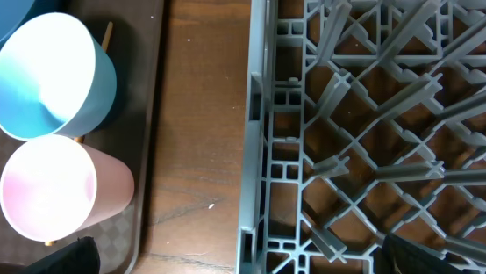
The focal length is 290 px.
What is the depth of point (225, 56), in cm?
28.7
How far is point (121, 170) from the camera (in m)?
0.261
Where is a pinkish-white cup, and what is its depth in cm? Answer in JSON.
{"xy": [67, 184], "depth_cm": 25.4}
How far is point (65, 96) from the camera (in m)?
0.300
